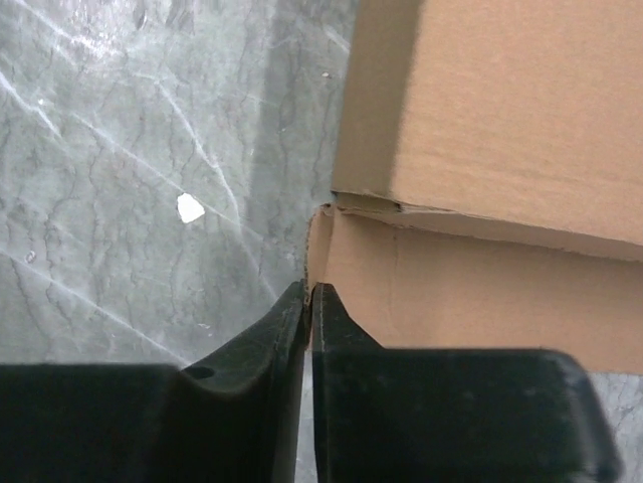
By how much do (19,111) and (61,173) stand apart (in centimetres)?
2.3

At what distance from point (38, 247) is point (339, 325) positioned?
112 mm

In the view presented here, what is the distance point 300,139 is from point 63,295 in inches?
3.93

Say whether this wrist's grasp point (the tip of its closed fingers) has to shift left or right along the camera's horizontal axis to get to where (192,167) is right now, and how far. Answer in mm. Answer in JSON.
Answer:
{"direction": "left", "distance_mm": 42}

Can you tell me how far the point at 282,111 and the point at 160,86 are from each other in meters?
0.04

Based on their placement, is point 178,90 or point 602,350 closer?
point 178,90

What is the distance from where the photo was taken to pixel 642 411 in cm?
21.6

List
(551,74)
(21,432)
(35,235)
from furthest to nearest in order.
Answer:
(35,235)
(551,74)
(21,432)

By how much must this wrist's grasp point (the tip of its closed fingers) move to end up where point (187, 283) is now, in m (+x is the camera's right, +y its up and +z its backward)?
(-0.046, 0.003, -0.011)

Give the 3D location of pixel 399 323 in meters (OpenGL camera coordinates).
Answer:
(0.031, -0.033, -0.175)

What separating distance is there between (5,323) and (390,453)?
16.5 centimetres

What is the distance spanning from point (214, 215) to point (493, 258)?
0.11 metres

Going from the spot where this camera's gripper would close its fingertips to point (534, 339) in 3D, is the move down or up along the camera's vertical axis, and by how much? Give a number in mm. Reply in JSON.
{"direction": "down", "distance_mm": 23}

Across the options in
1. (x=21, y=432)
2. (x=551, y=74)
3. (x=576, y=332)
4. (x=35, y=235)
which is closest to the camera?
(x=21, y=432)

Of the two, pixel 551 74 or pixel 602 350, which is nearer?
pixel 551 74

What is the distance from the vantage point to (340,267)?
0.17 meters

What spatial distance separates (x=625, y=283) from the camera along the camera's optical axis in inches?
7.33

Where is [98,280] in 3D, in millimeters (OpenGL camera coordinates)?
(-78, -14, -154)

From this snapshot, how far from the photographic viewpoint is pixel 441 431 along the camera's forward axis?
0.03m

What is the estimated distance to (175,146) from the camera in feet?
0.50

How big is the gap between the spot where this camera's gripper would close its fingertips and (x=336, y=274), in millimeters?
22

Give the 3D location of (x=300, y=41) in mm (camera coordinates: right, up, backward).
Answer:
(-7, 71, -155)

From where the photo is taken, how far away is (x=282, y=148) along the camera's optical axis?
0.524 feet

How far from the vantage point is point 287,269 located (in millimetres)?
167

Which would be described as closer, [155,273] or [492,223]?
[492,223]

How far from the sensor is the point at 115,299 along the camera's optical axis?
0.16 metres

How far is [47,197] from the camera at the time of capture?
0.15m
